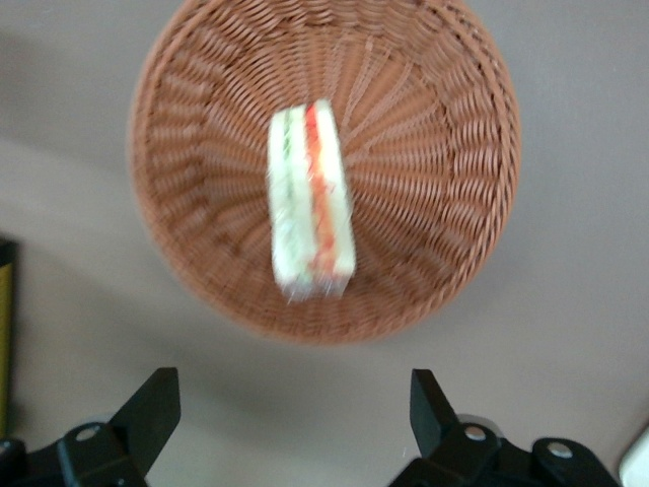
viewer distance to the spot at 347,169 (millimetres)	332
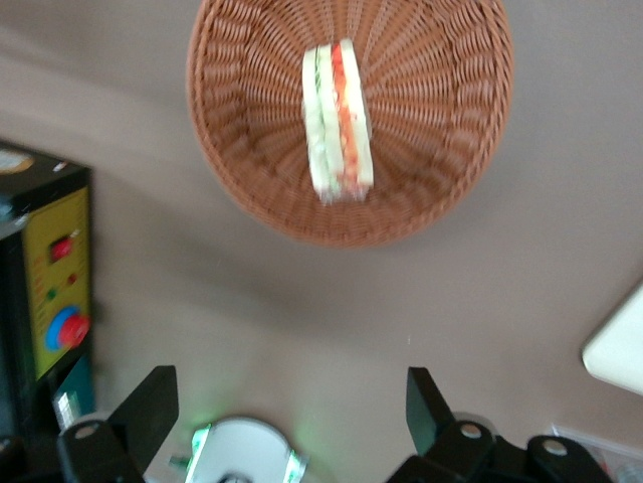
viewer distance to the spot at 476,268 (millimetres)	473
